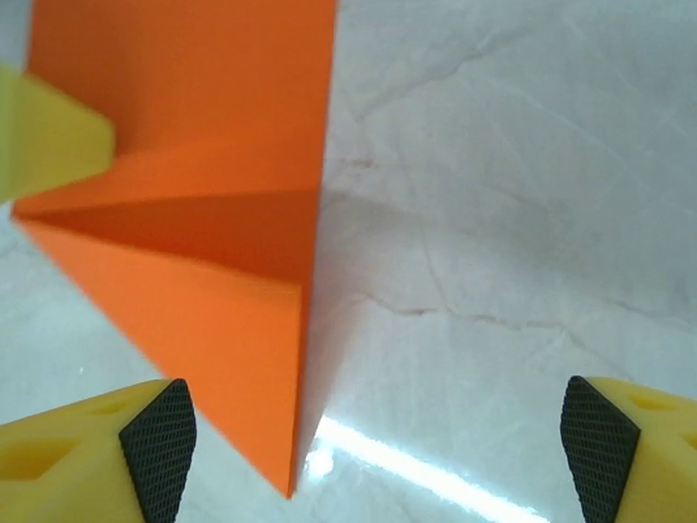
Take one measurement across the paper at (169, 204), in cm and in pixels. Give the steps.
Real size ≈ 9.0 cm
Edges: (40, 193), (319, 217)
Apparent size = √((319 − 40)² + (217 − 193)²) = 280 px
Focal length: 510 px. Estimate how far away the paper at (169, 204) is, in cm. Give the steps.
Depth = focal length × real size ÷ apparent size = 510 × 9.0 ÷ 280 = 16.4 cm
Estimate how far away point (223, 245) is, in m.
0.177
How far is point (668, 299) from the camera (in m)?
0.152
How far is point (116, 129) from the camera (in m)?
0.171
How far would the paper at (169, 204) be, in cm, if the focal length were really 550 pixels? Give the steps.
Depth = focal length × real size ÷ apparent size = 550 × 9.0 ÷ 280 = 17.7 cm
